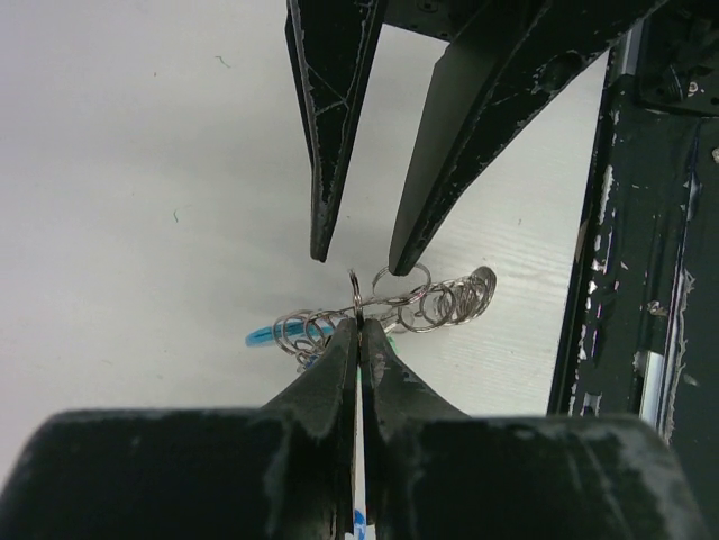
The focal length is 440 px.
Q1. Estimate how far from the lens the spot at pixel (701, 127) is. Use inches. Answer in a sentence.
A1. From where the picture was taken, the spot at pixel (701, 127) is about 12.9 inches away.

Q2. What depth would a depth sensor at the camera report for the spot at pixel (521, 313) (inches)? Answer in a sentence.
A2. The range from the camera to the spot at pixel (521, 313) is 12.6 inches.

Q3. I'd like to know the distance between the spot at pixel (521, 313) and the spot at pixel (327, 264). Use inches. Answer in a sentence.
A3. distance from the spot at pixel (521, 313) to the spot at pixel (327, 264) is roughly 5.8 inches

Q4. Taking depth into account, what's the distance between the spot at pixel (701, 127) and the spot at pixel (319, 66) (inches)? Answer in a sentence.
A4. Going straight from the spot at pixel (701, 127) to the spot at pixel (319, 66) covers 14.0 inches.

